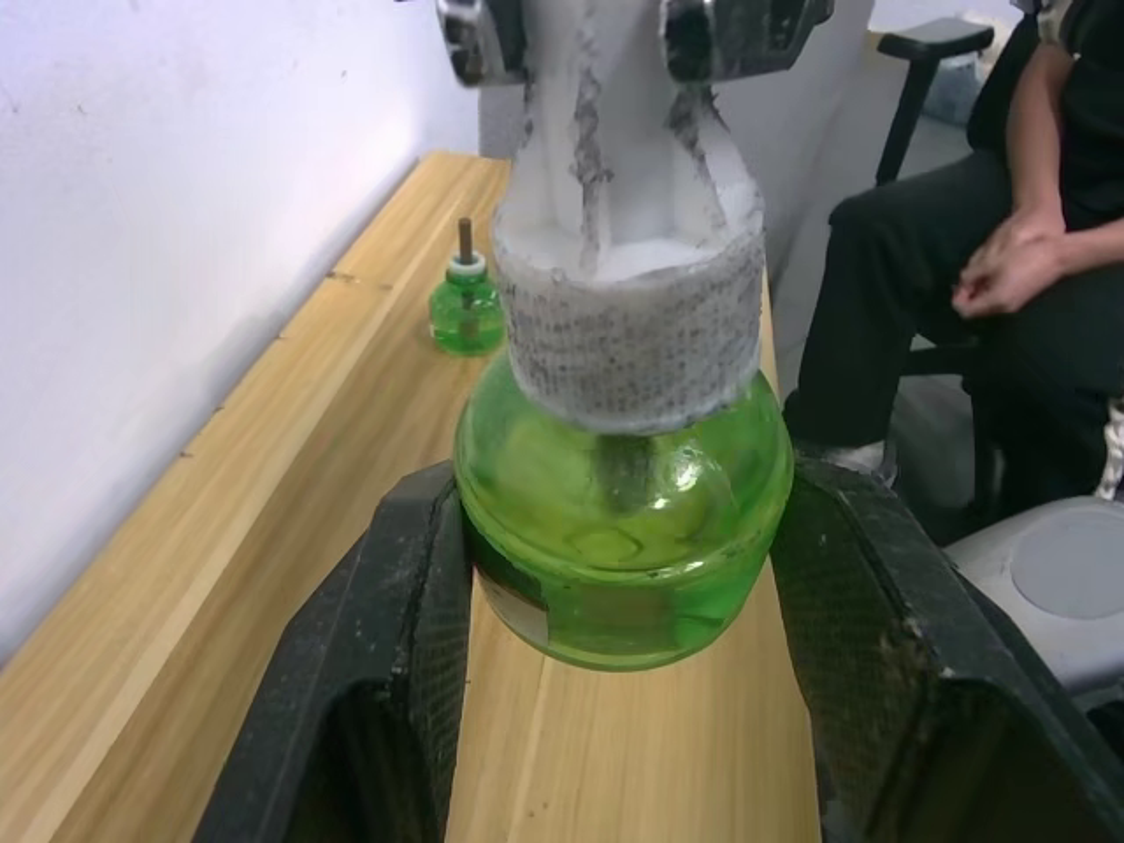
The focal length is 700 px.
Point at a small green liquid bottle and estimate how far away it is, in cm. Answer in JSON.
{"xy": [466, 315], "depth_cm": 38.1}
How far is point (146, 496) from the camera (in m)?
0.32
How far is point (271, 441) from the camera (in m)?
0.33
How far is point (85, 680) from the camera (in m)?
0.24
